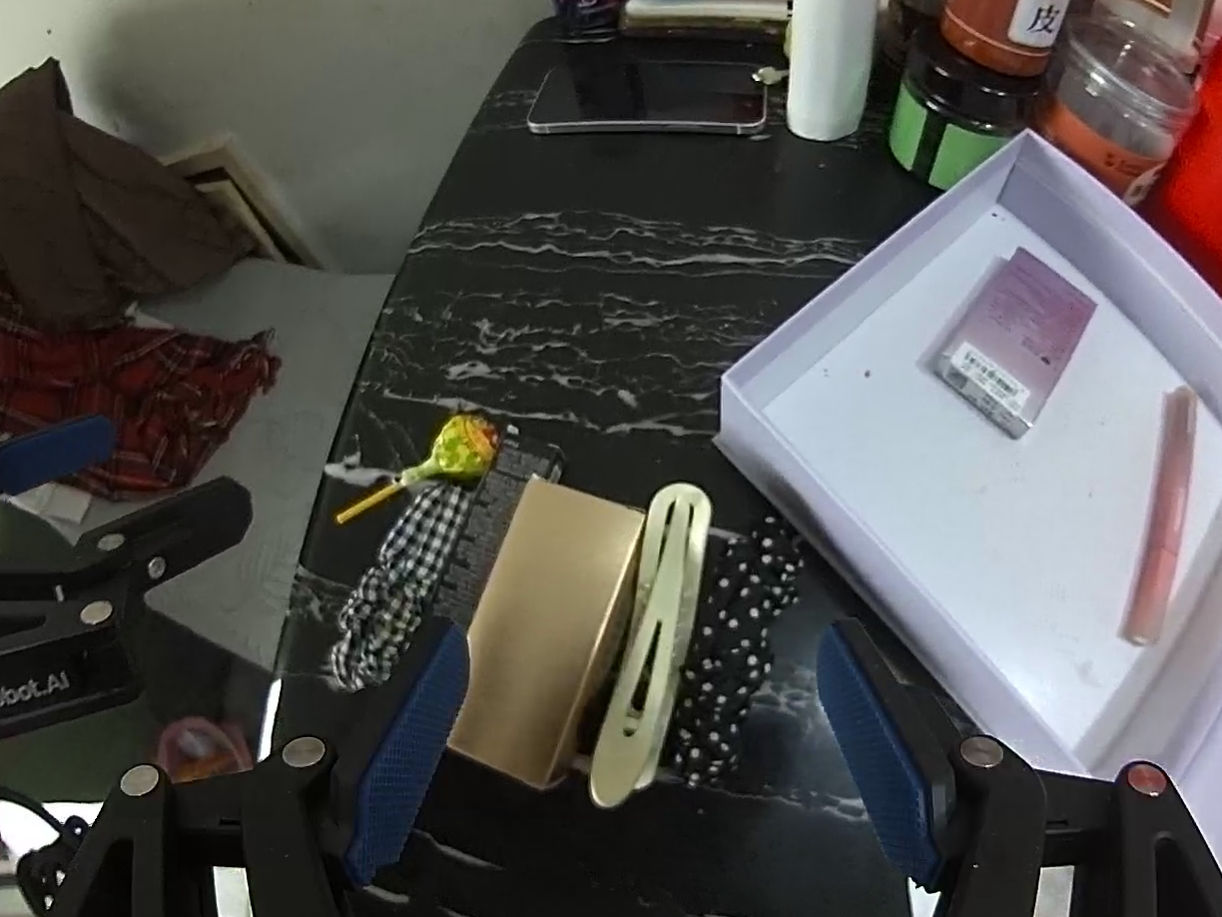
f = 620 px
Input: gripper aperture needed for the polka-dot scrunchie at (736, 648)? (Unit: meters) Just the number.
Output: 0.028
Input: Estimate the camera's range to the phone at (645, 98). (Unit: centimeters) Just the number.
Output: 32.8
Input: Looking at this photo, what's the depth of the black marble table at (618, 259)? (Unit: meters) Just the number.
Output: 0.289
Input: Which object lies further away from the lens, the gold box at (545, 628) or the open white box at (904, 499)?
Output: open white box
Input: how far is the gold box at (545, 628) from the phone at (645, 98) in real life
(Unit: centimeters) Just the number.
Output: 30.8
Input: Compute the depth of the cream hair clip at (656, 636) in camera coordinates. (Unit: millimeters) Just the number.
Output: 208
